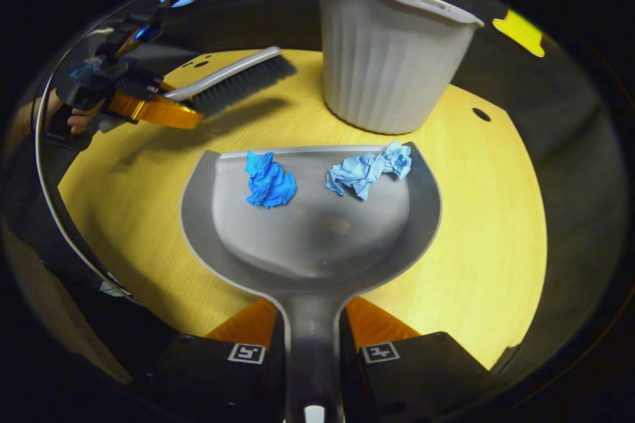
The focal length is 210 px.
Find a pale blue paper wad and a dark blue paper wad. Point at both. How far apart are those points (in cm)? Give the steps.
Pale blue paper wad: pixel (369, 170), depth ≈ 18.3 cm
Dark blue paper wad: pixel (270, 181), depth ≈ 18.7 cm
Difference across the image ≈ 9.1 cm
Depth difference = 18.7 - 18.3 = 0.4 cm
Distance = √(difference across the image² + depth difference²) = √(9.1² + 0.4²) = 9.1 cm
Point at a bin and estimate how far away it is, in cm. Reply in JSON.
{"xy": [389, 58], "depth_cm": 14.0}
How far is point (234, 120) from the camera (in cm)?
28.2
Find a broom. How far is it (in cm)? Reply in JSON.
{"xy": [237, 81], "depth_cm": 18.9}
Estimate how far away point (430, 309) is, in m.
0.152
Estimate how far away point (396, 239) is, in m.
0.165
